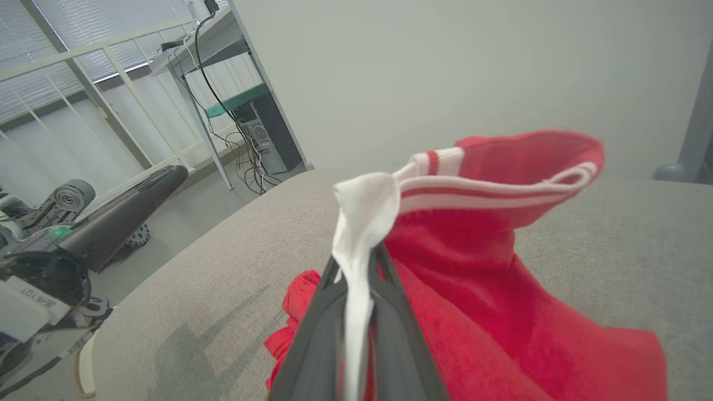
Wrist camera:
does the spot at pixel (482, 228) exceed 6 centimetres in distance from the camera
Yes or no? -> Yes.
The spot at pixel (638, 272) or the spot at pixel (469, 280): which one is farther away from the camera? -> spot at pixel (638, 272)
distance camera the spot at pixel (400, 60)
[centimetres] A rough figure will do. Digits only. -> 60
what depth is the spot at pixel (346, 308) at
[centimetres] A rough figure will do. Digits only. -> 7
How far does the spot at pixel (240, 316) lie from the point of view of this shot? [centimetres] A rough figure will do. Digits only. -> 28
